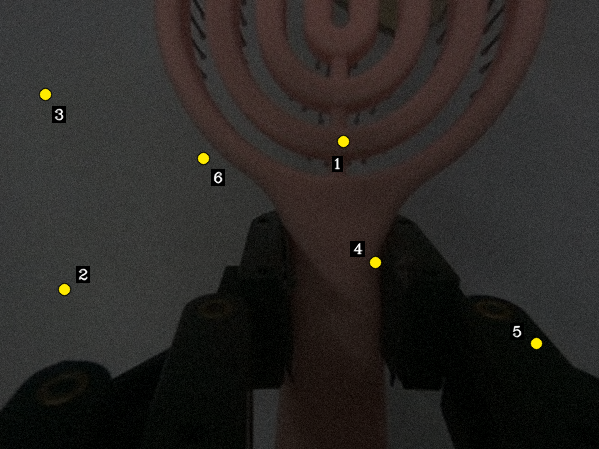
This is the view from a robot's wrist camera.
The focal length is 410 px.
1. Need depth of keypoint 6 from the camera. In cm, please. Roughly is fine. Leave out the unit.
19
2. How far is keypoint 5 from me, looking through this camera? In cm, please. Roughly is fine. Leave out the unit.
6
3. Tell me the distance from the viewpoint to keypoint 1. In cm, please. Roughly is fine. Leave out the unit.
7
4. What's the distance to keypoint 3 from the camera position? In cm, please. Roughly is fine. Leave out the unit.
21
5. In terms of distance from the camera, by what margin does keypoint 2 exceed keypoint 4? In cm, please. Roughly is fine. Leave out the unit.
9
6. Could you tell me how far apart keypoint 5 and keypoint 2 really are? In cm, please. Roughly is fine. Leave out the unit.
17
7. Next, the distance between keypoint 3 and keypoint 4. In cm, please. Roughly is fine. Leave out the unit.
21
